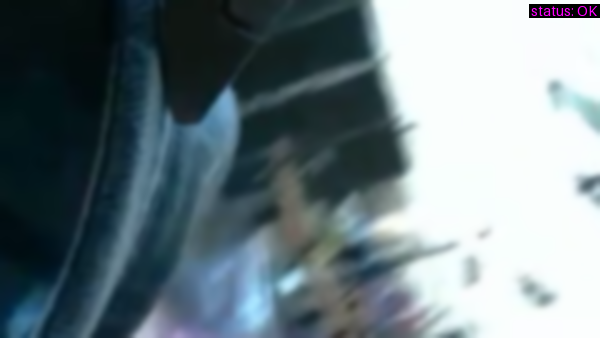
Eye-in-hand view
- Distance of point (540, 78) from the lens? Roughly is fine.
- I'd estimate 2.7 m.
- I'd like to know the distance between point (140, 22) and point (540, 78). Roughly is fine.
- They're about 2.8 m apart.
